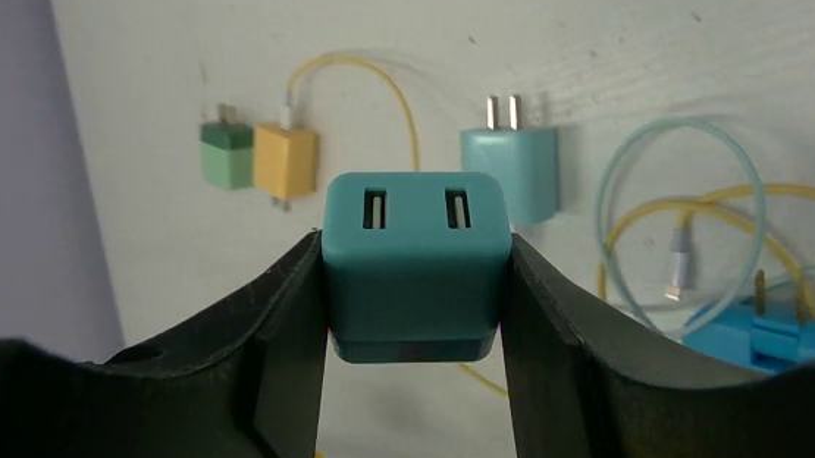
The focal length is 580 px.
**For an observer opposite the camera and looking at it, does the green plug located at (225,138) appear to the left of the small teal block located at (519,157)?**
No

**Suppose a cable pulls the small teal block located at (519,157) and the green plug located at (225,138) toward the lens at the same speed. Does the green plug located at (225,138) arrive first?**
No

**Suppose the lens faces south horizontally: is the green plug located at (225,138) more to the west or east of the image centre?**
East

